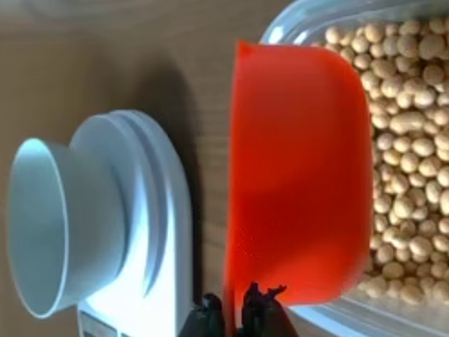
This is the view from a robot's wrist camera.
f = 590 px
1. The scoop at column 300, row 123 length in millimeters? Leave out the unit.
56
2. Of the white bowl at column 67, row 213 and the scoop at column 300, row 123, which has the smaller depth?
scoop
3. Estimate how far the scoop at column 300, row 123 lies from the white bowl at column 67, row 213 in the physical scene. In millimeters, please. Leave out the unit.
255
